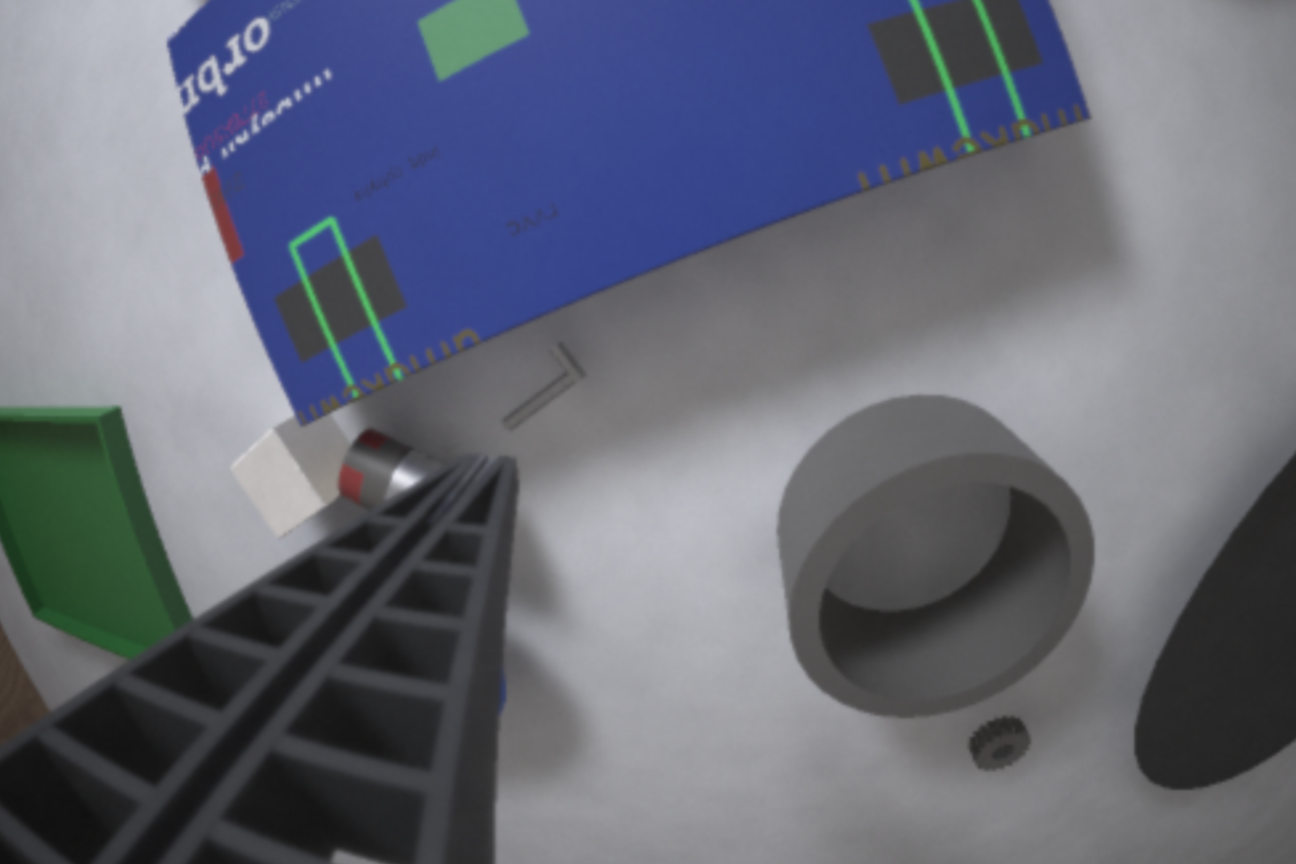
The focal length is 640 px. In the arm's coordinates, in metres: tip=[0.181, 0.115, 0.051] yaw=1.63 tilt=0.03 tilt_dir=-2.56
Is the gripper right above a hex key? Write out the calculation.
Hex key: at (549, 390)
Going straight down, the gripper lands at: (583, 359)
Offset right in the picture: about -0.010 m
Offset up in the picture: about -0.008 m
Picture right, in the arm's axes = (cos(yaw), sin(yaw)) = (cos(1.63), sin(1.63)) = (-0.059, 0.998)
Picture up, in the arm's axes = (-sin(yaw), cos(yaw)) = (-0.998, -0.059)
Move = offset right * picture right + offset up * picture up = -0.010 * (-0.059, 0.998) + (-0.008) * (-0.998, -0.059) = (0.009, -0.010) m
New position = tip + move = (0.181, 0.115) + (0.009, -0.010) = (0.190, 0.105) m
Length of the move = sqrt(0.009^2 + (-0.010)^2) = 0.013 m
Lined up (within 0.02 m)? 0.013 < 0.02, so yes
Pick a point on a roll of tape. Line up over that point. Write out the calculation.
Roll of tape: at (950, 629)
Going straight down, the gripper lands at: (583, 359)
Offset right in the picture: about 0.126 m
Offset up in the picture: about -0.089 m
Picture right, in the arm's axes = (cos(yaw), sin(yaw)) = (cos(1.63), sin(1.63)) = (-0.059, 0.998)
Picture up, in the arm's axes = (-sin(yaw), cos(yaw)) = (-0.998, -0.059)
Move = offset right * picture right + offset up * picture up = 0.126 * (-0.059, 0.998) + (-0.089) * (-0.998, -0.059) = (0.081, 0.131) m
New position = tip + move = (0.181, 0.115) + (0.081, 0.131) = (0.262, 0.246) m
Length of the move = sqrt(0.081^2 + 0.131^2) = 0.154 m
Lined up already (within 0.02 m)? 0.154 >= 0.02, so no
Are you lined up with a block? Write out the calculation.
Block: at (292, 470)
Going straight down, the gripper lands at: (583, 359)
Offset right in the picture: about -0.095 m
Offset up in the picture: about -0.030 m
Picture right, in the arm's axes = (cos(yaw), sin(yaw)) = (cos(1.63), sin(1.63)) = (-0.059, 0.998)
Picture up, in the arm's axes = (-sin(yaw), cos(yaw)) = (-0.998, -0.059)
Move = offset right * picture right + offset up * picture up = -0.095 * (-0.059, 0.998) + (-0.030) * (-0.998, -0.059) = (0.036, -0.093) m
New position = tip + move = (0.181, 0.115) + (0.036, -0.093) = (0.217, 0.022) m
Length of the move = sqrt(0.036^2 + (-0.093)^2) = 0.100 m
Lined up (within 0.02 m)? 0.100 >= 0.02, so no
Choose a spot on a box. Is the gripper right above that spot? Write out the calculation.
Box: at (608, 49)
Going straight down, the gripper lands at: (583, 359)
Offset right in the picture: about 0.014 m
Offset up in the picture: about 0.087 m
Picture right, in the arm's axes = (cos(yaw), sin(yaw)) = (cos(1.63), sin(1.63)) = (-0.059, 0.998)
Picture up, in the arm's axes = (-sin(yaw), cos(yaw)) = (-0.998, -0.059)
Move = offset right * picture right + offset up * picture up = 0.014 * (-0.059, 0.998) + 0.087 * (-0.998, -0.059) = (-0.088, 0.009) m
New position = tip + move = (0.181, 0.115) + (-0.088, 0.009) = (0.093, 0.124) m
Length of the move = sqrt((-0.088)^2 + 0.009^2) = 0.088 m
Lined up (within 0.02 m)? 0.088 >= 0.02, so no
